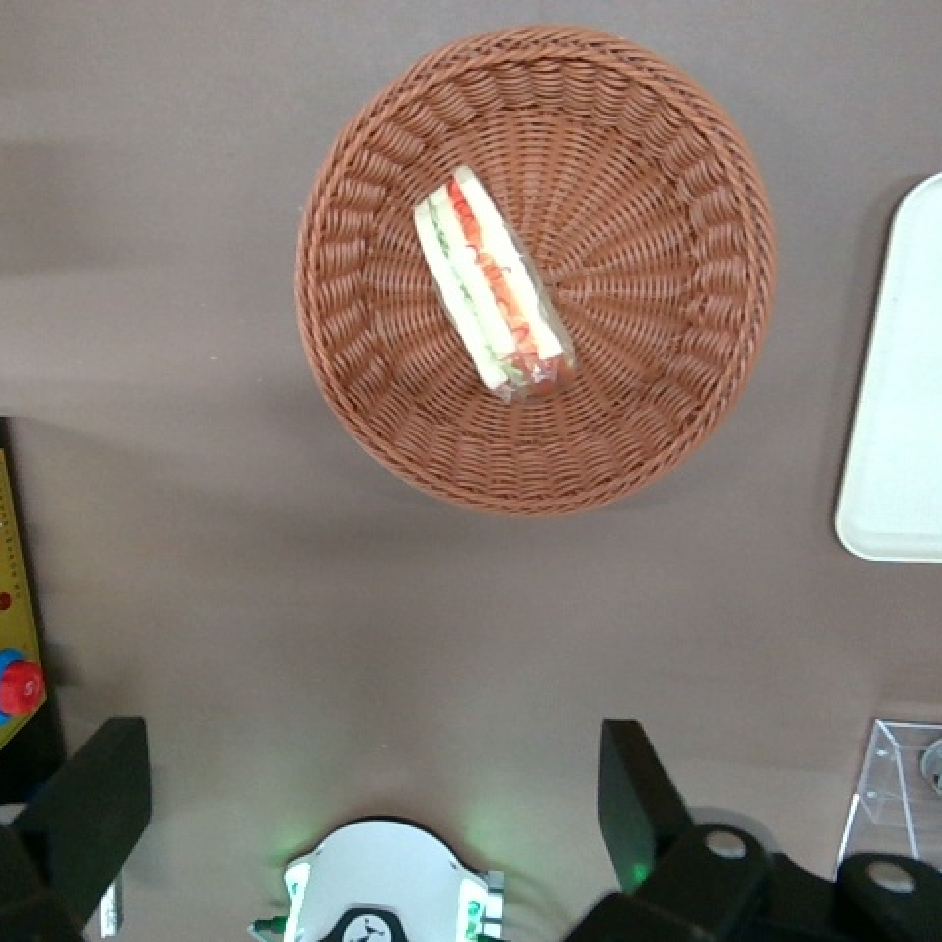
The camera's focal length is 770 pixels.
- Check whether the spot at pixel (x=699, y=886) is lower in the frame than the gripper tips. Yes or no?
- Yes
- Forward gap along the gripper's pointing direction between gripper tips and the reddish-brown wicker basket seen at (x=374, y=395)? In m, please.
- 0.377 meters
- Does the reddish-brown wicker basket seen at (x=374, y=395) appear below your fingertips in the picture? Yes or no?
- No
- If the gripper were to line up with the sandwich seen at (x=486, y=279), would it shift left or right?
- Right
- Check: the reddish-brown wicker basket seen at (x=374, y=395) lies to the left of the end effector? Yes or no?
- Yes
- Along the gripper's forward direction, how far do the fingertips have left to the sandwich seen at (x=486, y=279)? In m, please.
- 0.295 meters
